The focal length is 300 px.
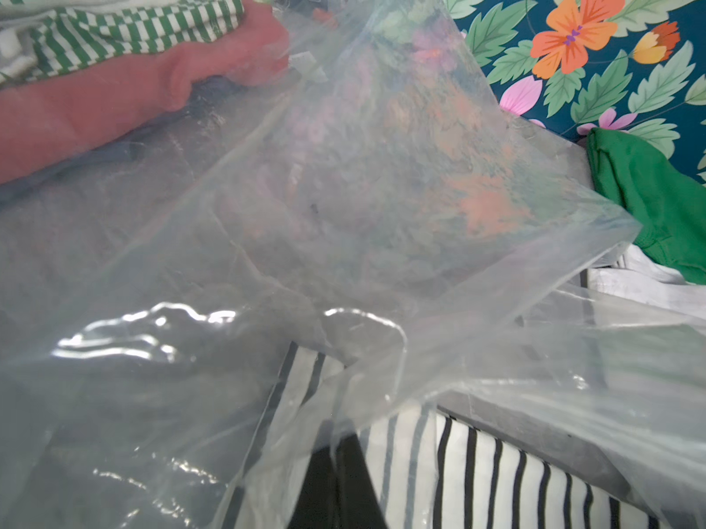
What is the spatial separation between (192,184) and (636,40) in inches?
17.67

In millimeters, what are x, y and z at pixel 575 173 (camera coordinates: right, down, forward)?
(258, -99, 352)

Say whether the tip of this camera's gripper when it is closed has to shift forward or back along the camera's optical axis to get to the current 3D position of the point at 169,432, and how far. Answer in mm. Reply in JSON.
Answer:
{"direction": "forward", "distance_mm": 52}

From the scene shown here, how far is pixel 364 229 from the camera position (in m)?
0.229

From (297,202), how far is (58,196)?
143 millimetres

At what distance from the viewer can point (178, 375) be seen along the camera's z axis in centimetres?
15.7

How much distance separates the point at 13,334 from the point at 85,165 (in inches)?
3.89

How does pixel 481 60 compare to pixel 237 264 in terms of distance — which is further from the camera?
pixel 481 60

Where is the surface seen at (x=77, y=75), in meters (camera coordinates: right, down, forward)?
(-0.176, -0.113, 0.183)

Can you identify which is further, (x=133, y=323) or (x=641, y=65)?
(x=641, y=65)

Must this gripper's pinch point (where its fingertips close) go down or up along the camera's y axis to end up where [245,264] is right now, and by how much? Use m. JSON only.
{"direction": "up", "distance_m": 0.051}

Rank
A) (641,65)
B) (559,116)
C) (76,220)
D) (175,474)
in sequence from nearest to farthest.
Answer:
(175,474) < (76,220) < (641,65) < (559,116)

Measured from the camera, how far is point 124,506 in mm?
132

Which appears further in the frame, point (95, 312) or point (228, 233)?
point (228, 233)

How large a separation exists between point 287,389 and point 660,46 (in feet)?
1.553

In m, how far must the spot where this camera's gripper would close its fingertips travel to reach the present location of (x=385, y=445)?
0.090

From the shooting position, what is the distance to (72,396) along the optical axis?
140 millimetres

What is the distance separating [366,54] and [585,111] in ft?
0.932

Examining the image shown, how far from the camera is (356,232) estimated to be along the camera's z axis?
8.86 inches

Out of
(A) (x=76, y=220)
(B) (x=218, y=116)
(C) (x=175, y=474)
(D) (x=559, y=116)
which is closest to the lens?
(C) (x=175, y=474)

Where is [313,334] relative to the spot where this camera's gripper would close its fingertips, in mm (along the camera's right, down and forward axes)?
(-23, -9, 93)

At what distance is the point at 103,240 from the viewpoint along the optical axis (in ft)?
0.555

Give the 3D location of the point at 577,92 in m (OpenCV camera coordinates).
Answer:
(0.269, -0.193, 0.363)

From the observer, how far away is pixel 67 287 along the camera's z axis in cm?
15.5

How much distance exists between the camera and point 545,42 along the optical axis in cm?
32.8

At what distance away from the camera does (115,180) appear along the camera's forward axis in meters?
0.183

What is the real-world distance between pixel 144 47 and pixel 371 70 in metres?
0.204
